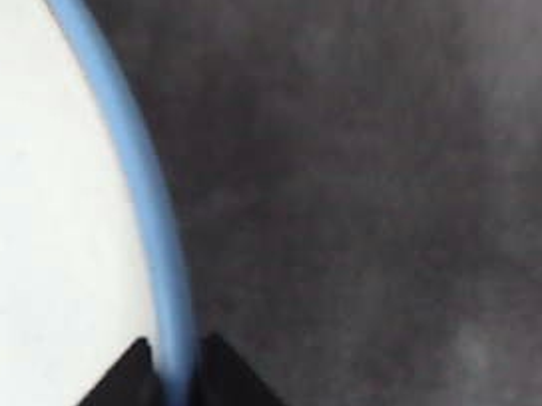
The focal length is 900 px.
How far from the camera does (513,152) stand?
0.595 feet

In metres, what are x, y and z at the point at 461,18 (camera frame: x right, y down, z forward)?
(0.039, -0.038, 0.188)

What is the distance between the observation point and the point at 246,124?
0.654ft

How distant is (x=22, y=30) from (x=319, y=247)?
84mm

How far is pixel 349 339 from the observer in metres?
0.186

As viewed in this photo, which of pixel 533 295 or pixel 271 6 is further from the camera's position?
pixel 271 6

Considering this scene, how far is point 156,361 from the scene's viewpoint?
0.113 meters

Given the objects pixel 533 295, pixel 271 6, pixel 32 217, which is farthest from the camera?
pixel 271 6

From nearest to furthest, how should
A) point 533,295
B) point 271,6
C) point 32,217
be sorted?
point 32,217, point 533,295, point 271,6

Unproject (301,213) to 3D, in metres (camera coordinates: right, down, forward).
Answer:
(0.006, 0.002, 0.192)

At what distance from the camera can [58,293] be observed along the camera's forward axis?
0.130 m

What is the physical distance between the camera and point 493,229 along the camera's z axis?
180mm

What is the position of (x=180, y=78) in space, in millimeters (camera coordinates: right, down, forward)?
(-21, -29, 206)

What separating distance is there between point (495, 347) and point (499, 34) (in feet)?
0.203

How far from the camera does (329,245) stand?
190 millimetres

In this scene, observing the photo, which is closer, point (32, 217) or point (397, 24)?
point (32, 217)

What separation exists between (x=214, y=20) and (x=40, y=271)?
0.308 feet

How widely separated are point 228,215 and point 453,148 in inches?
1.94

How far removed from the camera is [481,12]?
7.38 inches

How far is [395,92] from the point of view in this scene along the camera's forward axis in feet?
0.624
